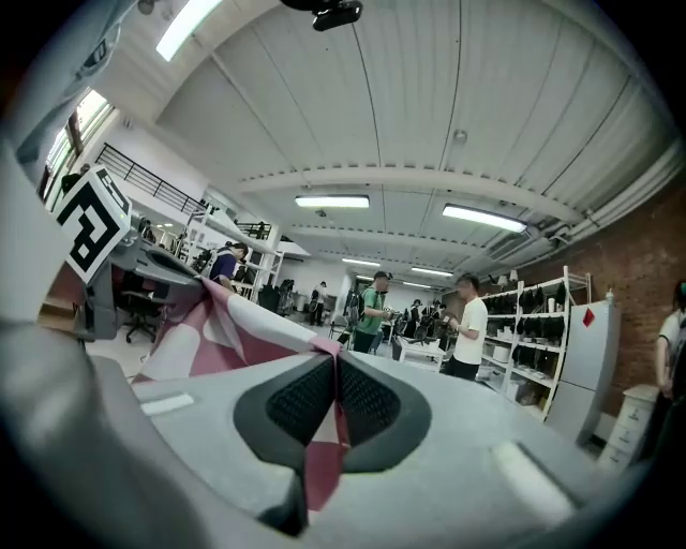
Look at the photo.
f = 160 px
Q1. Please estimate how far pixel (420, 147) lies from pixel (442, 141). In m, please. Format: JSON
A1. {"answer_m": 0.24}

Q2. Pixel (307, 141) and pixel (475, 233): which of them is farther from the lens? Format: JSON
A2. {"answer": "pixel (475, 233)"}

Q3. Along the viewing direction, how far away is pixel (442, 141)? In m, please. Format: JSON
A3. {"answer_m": 1.20}

